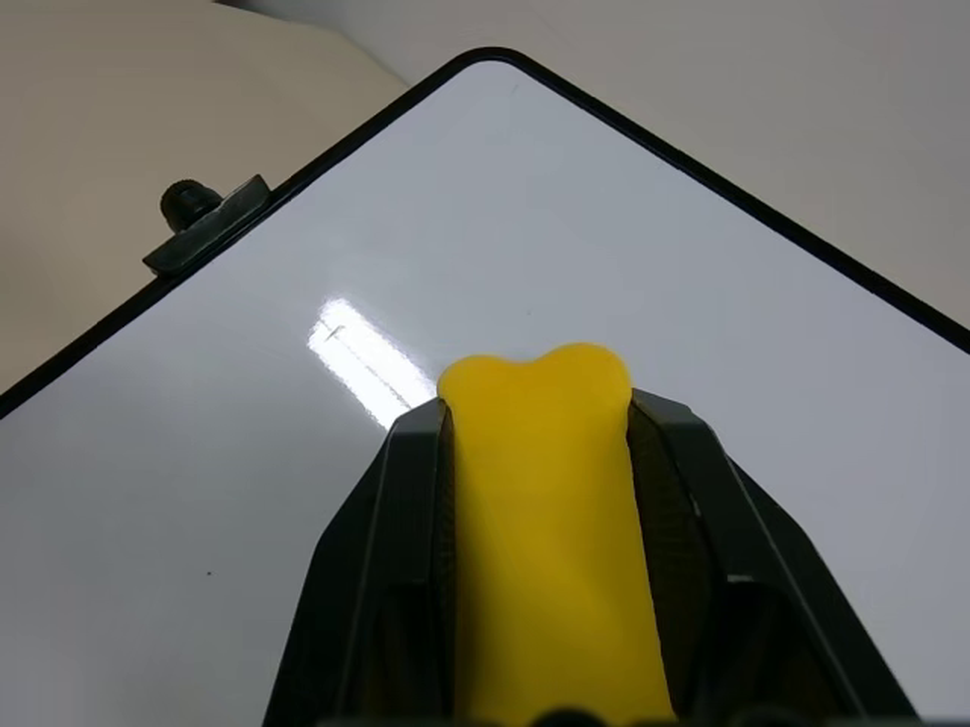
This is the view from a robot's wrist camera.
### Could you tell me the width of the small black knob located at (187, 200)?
about 1.1 centimeters

